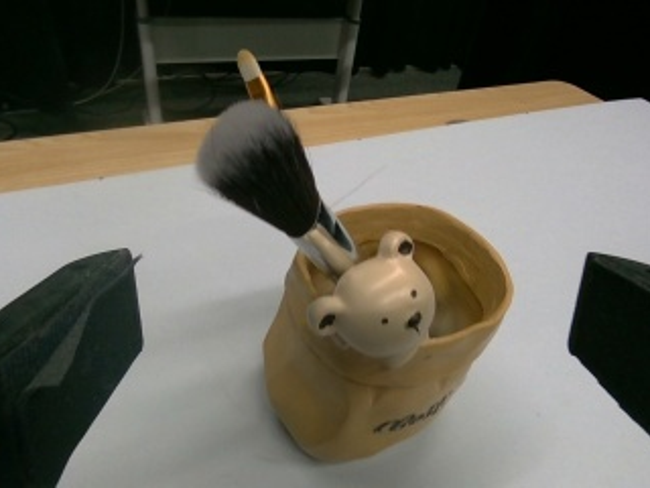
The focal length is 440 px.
nearer to lens (the tan pot at (388, 346) / the spot at pixel (295, 78)): tan pot at (388, 346)
the spot at pixel (480, 362) depth (from camera) (cm): 22.3
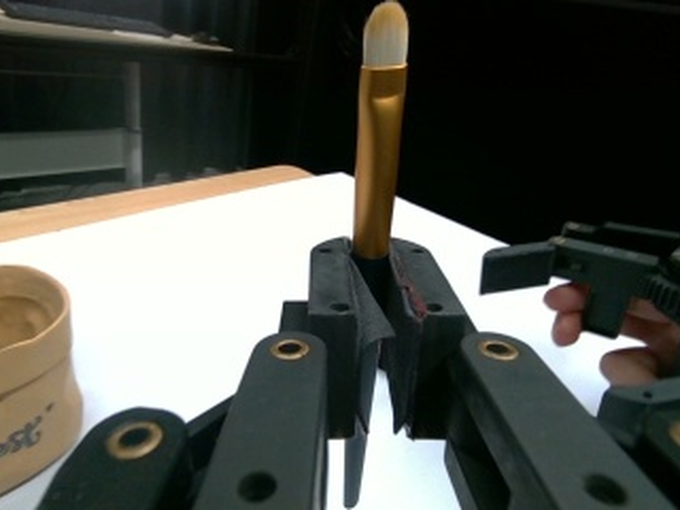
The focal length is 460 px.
nearer to lens (the spot at pixel (640, 275) / the makeup brush at (379, 137)): makeup brush at (379, 137)
the spot at pixel (168, 100) depth (from camera) (cm): 211.5
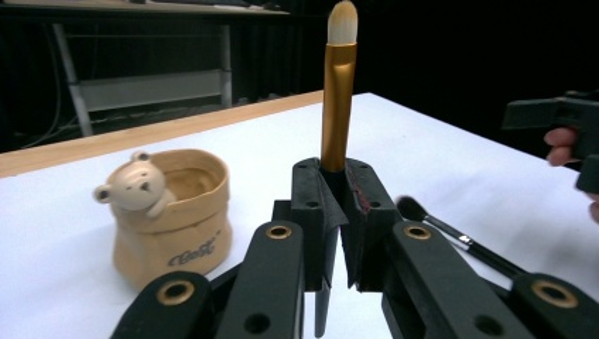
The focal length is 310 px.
nearer to lens (the spot at pixel (561, 117) / the gold-handled brush at (338, 99)): gold-handled brush at (338, 99)
the bear pot at (170, 212) depth (from camera) (cm): 18.4
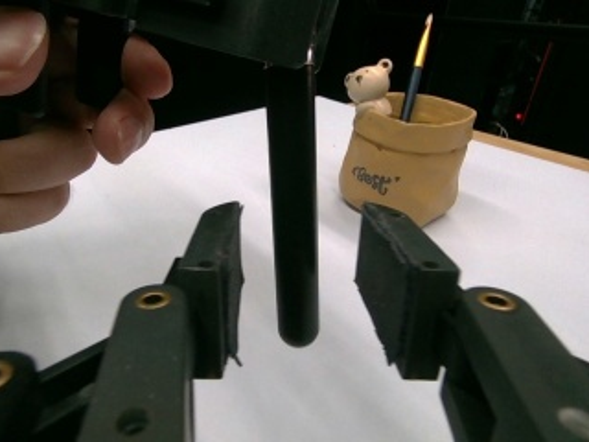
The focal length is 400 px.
nearer to lens (the spot at pixel (567, 326) / the thin paintbrush at (418, 63)): spot at pixel (567, 326)
the black handle at (291, 201) depth (from camera) (cm): 9.7
